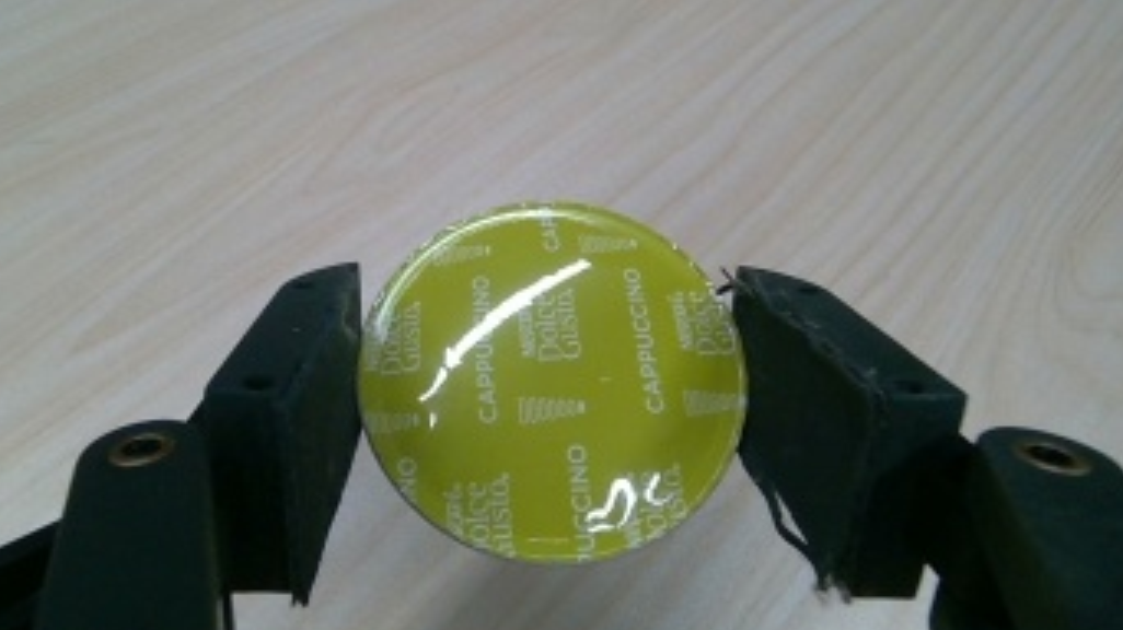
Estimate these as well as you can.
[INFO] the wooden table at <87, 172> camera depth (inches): 8.3
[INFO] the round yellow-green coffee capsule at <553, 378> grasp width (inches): 1.8
